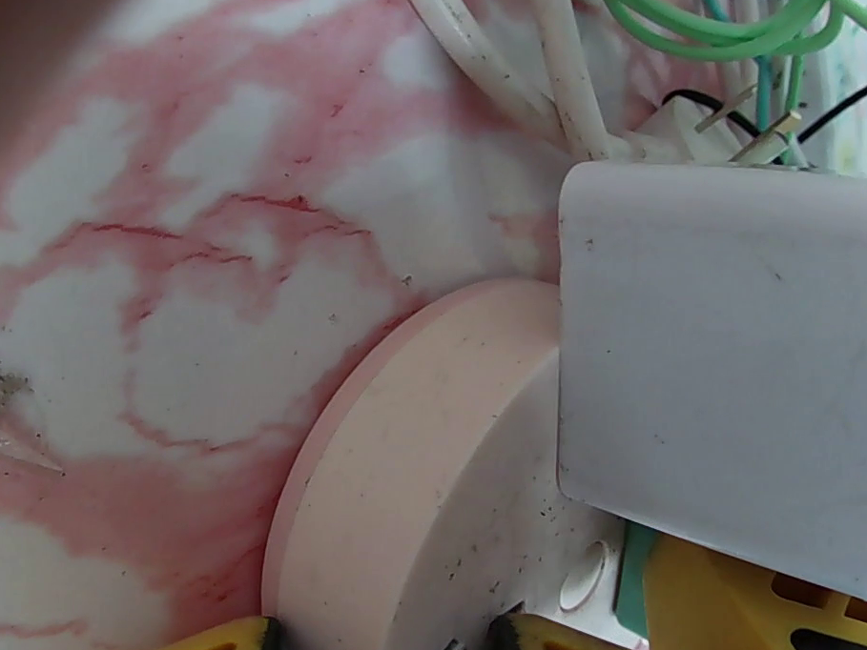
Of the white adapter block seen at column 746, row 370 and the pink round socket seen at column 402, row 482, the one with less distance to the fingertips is the pink round socket.
